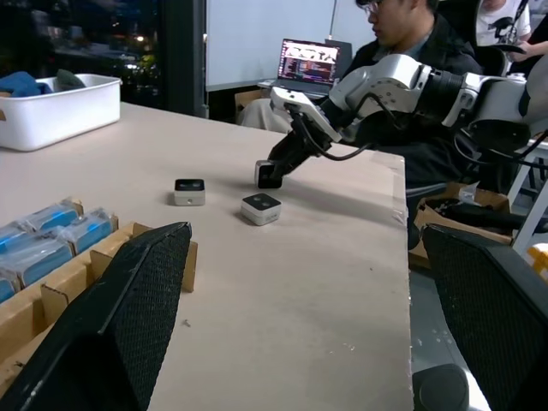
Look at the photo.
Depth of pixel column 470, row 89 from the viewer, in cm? 37.9
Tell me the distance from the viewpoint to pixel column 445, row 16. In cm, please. 94.6
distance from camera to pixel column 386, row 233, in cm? 43.4
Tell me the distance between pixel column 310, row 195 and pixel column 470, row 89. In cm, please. 24.1
